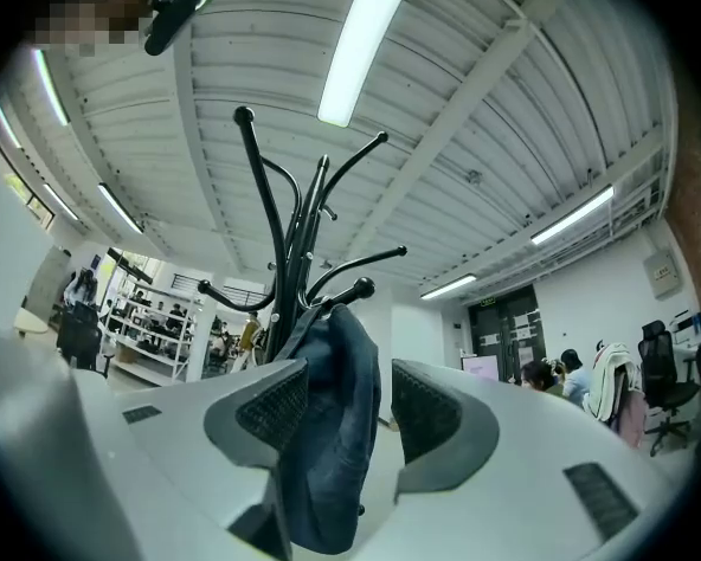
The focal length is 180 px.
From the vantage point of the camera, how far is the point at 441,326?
3.751m

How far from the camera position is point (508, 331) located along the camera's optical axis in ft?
10.328

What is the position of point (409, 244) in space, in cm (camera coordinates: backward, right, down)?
(-265.7, 90.5, -55.4)

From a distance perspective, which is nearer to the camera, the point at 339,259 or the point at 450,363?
the point at 339,259

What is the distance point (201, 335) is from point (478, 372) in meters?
4.537

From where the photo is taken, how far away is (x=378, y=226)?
6.596 feet

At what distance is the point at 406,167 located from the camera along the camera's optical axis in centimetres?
143.7

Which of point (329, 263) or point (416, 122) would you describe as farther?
point (329, 263)

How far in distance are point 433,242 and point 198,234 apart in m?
4.075

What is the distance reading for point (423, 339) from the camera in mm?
3516

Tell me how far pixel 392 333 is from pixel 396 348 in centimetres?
30.4

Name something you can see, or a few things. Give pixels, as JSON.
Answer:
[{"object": "dark blue jacket", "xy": [334, 427]}]

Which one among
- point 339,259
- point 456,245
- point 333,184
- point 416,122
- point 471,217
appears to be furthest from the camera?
point 339,259

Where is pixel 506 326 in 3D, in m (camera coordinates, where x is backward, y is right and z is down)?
(-3.226, 3.475, 1.036)

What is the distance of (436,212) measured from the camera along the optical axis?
199.9 centimetres

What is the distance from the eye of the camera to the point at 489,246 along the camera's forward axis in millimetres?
2467

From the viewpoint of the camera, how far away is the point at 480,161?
1.296m

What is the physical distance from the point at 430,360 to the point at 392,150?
367.5 centimetres
